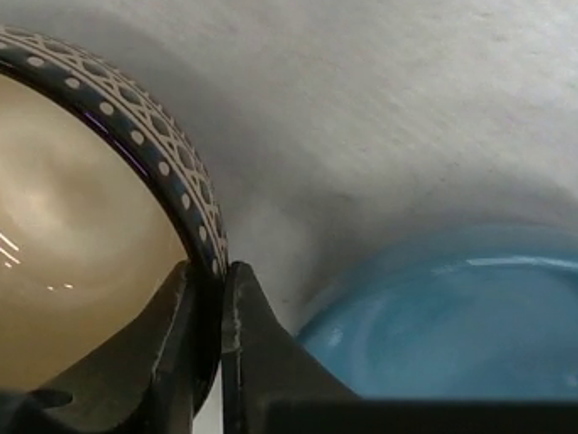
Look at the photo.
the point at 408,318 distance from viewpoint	19.4 cm
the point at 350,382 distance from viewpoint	20.2 cm
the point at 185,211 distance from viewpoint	12.4 cm
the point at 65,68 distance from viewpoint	11.9 cm
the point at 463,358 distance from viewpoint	19.9 cm
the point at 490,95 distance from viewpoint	16.9 cm
